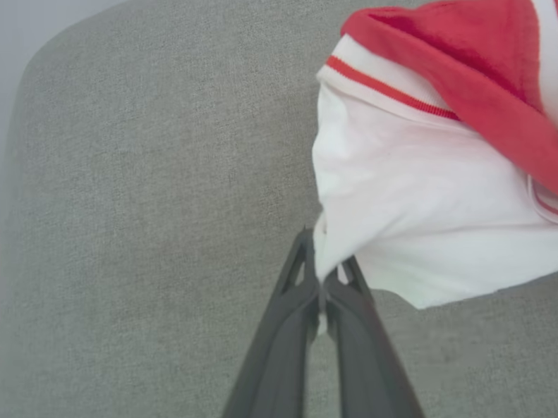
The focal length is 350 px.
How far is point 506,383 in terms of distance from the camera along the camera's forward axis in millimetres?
169

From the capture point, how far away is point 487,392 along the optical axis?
0.559 feet

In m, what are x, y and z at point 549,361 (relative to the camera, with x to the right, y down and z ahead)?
(0.139, 0.080, 0.164)

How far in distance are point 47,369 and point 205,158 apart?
17.2 cm

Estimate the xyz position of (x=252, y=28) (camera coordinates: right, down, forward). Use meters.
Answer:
(-0.021, -0.144, 0.268)

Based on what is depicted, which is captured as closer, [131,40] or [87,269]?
[87,269]

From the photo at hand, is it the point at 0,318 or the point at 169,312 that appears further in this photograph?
the point at 0,318

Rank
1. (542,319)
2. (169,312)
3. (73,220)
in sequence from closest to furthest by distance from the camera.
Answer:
(542,319) → (169,312) → (73,220)

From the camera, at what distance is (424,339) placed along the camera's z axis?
0.596 feet

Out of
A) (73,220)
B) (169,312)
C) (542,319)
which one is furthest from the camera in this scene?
(73,220)

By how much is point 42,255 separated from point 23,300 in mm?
33

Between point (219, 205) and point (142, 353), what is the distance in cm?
10.0

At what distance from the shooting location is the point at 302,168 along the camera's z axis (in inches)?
8.70

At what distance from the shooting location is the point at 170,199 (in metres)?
0.24

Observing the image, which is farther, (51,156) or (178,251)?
(51,156)

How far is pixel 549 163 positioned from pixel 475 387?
0.12 metres

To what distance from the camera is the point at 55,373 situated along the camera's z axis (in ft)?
0.81

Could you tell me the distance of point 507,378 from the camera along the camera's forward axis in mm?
169

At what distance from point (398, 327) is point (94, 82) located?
0.991 feet

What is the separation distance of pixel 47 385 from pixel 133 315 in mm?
76

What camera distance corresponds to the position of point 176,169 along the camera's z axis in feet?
0.82

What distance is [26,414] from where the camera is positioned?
0.25 metres

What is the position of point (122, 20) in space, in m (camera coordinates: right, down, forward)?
(-0.142, -0.172, 0.317)
